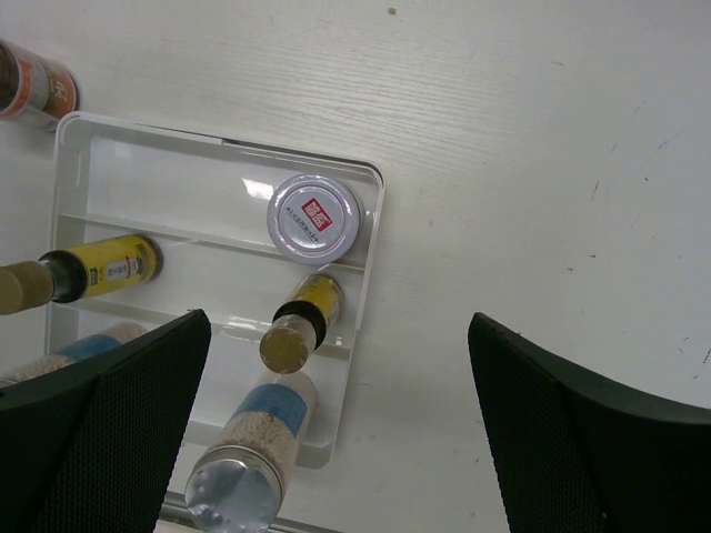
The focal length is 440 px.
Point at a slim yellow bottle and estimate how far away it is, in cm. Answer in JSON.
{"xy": [92, 269], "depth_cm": 30.2}
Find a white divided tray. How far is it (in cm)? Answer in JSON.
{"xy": [191, 191], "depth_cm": 38.5}
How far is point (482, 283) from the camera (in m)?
0.385
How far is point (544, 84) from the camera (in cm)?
35.9
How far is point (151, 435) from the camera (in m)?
0.109
